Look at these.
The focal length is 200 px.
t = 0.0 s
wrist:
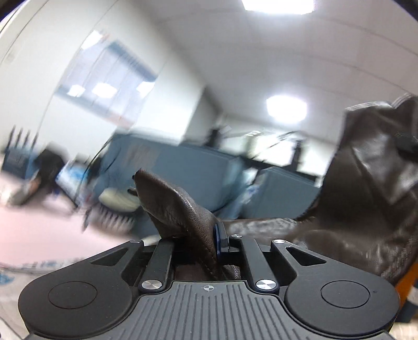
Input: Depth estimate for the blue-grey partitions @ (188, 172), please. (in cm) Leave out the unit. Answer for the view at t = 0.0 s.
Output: 42.7
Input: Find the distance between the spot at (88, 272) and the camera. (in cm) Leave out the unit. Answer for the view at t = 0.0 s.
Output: 6.1
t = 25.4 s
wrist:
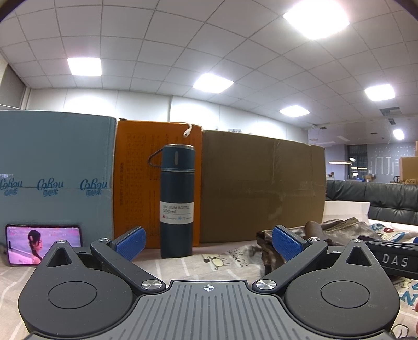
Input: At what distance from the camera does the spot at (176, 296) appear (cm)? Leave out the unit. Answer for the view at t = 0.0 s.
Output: 5.6
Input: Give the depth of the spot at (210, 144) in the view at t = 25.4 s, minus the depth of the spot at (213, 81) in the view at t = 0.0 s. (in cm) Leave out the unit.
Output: -290.5
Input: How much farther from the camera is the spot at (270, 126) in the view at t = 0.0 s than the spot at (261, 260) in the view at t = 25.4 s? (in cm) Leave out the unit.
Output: 390.9
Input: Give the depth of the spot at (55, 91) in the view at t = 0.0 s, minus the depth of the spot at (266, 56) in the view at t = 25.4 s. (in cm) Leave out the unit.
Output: -89.8
